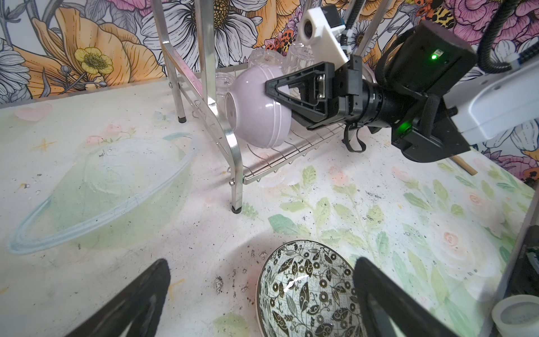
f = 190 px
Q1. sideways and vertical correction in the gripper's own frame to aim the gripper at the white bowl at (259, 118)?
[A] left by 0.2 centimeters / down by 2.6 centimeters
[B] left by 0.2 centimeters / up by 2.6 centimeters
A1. [B]

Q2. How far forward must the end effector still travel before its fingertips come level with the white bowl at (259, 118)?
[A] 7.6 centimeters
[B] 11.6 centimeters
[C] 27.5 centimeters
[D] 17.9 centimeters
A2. [D]

